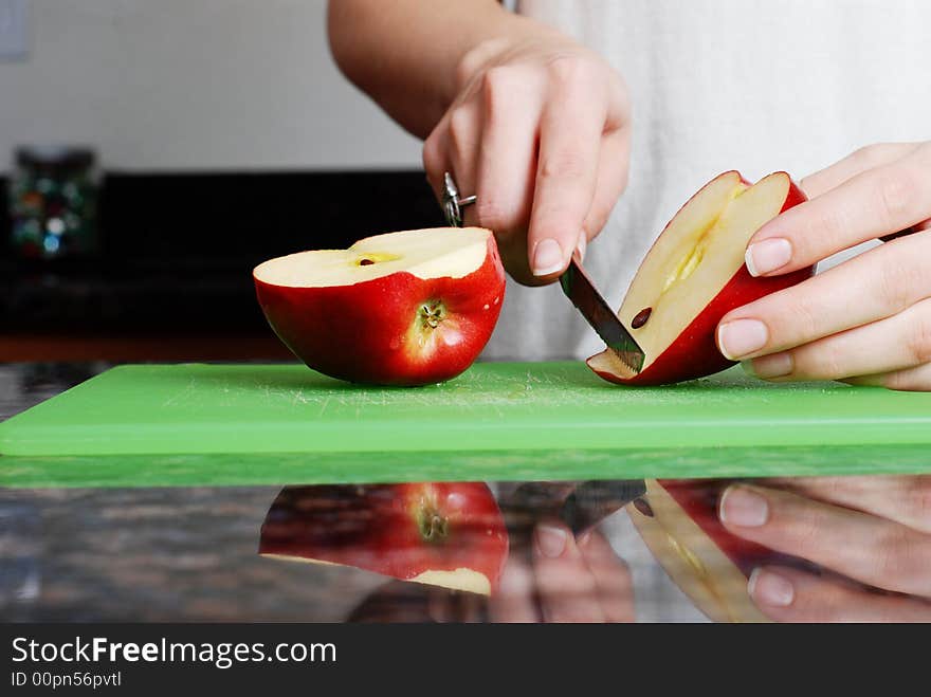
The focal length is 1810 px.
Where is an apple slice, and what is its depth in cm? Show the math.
Pixel: (388, 304)
Endpoints: (266, 314), (503, 295)
Apparent size = √((503 − 266)² + (314 − 295)²) = 238 px
Actual size ≈ 7.3 cm
Distance from the camera = focal length × actual size / apparent size = 1810 × 7.3 / 238 = 55.5 cm
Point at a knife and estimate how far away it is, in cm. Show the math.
Pixel: (569, 287)
Endpoints: (444, 185), (641, 352)
Apparent size = √((641 − 444)² + (352 − 185)²) = 258 px
Actual size ≈ 8.3 cm
Distance from the camera = focal length × actual size / apparent size = 1810 × 8.3 / 258 = 58.2 cm
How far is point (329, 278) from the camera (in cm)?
54.8
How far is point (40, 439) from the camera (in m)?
0.46
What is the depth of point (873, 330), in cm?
53.9
